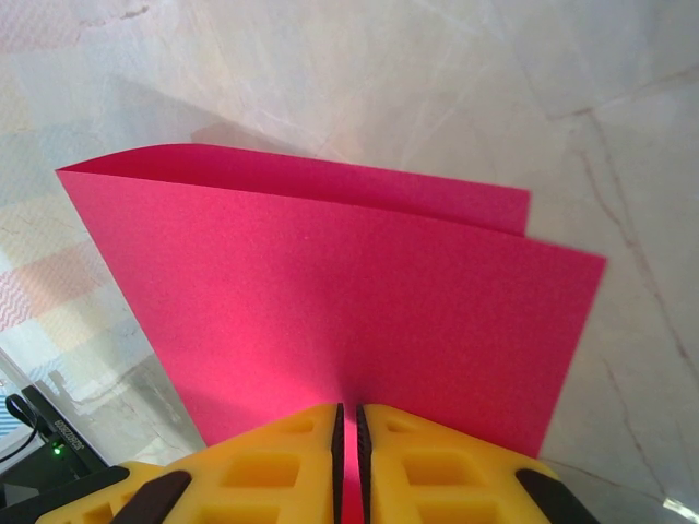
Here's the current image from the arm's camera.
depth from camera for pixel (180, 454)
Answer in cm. 20.3 cm.
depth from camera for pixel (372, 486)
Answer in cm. 6.3 cm.
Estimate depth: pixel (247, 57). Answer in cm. 6.8 cm.
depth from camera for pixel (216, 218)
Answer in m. 0.082 m.
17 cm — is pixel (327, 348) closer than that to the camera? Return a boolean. True
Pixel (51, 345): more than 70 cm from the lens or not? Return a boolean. False
